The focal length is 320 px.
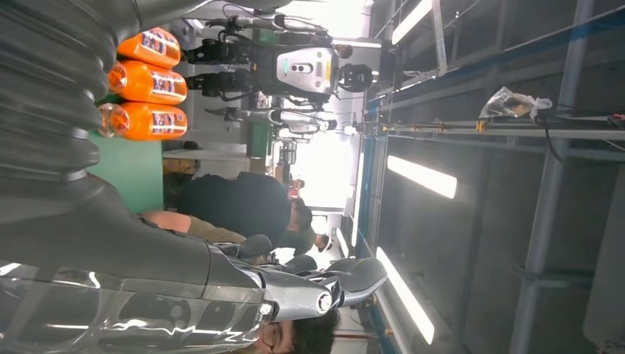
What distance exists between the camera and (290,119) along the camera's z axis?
1.938 metres
